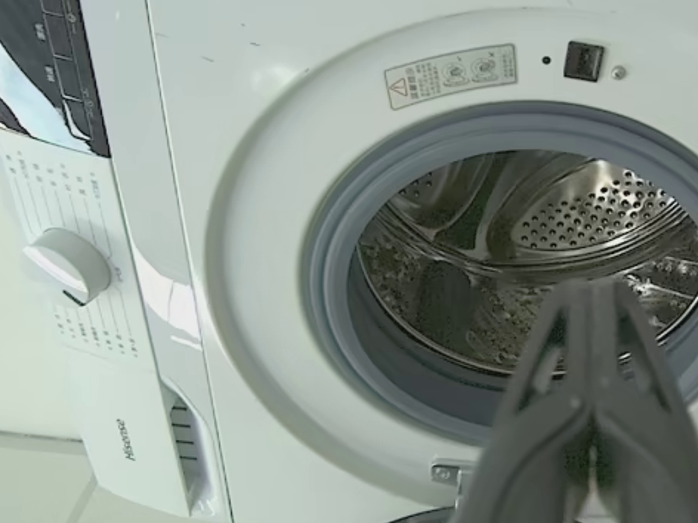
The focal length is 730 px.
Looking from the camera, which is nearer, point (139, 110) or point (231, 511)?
point (139, 110)

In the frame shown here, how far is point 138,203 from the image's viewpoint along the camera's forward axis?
54.4 centimetres

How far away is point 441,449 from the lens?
67.1cm

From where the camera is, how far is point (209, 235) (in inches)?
21.43

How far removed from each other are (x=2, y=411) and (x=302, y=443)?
1074 mm

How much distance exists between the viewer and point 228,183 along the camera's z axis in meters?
0.516

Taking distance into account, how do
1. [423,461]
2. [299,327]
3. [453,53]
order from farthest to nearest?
[423,461] > [299,327] > [453,53]

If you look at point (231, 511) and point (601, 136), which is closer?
point (601, 136)

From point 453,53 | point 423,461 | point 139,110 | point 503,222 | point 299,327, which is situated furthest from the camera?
point 503,222

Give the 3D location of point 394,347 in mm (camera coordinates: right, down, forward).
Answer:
(38, 74, 651)

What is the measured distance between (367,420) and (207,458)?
146mm

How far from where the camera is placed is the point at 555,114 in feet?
1.462

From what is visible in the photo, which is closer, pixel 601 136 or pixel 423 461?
pixel 601 136

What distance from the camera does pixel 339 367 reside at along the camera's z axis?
623 mm

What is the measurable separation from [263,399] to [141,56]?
29.2 centimetres

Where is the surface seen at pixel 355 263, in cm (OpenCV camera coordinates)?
(0.6, 0.1, 56.5)

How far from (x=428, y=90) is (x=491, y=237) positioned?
1.671ft

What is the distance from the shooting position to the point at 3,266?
1.309 meters

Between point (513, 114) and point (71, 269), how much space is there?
0.324m

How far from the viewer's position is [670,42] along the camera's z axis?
39.2 centimetres

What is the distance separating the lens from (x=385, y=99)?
1.520 ft

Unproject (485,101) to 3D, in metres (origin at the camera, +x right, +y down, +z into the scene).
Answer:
(0.081, -0.100, 0.450)

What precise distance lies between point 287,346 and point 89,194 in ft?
0.571
